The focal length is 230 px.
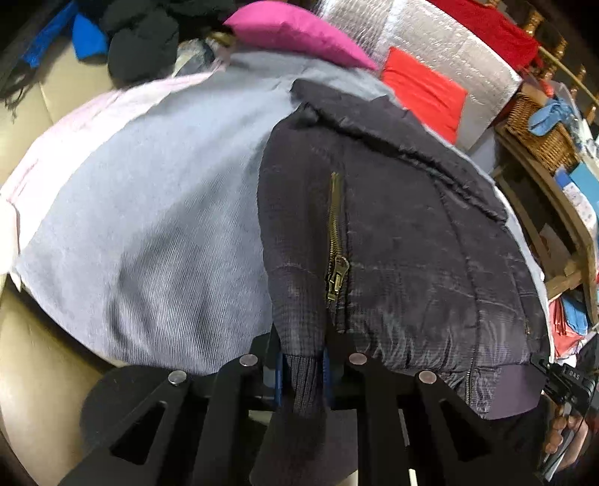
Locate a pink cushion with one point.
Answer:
(295,34)

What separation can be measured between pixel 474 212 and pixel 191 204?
404 millimetres

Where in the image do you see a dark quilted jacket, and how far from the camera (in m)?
(411, 243), 0.188 m

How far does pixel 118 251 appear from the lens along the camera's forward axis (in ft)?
0.430

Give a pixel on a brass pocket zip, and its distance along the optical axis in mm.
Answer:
(334, 261), 150 mm

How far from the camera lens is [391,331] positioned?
137 millimetres

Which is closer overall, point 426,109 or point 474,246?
point 474,246

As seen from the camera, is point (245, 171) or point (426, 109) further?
point (426, 109)

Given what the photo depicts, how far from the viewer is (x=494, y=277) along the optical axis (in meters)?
0.205

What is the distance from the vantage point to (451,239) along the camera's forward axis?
217mm

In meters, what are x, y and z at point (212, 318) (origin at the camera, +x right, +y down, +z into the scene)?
(-0.053, 0.038, 0.133)

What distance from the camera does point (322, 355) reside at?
86mm

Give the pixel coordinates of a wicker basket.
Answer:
(559, 148)

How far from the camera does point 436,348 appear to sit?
141 mm

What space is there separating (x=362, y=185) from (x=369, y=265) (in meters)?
0.103

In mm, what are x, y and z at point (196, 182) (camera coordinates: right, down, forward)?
(-89, -65, 181)

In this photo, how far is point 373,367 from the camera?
0.229 feet

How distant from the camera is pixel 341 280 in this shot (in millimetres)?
146

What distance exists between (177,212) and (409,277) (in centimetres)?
18.8

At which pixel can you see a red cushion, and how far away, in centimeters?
(423, 90), 61.0 centimeters

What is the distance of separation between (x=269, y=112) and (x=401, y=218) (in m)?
0.230

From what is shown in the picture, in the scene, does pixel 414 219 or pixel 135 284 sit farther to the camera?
pixel 414 219

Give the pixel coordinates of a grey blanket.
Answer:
(149, 224)
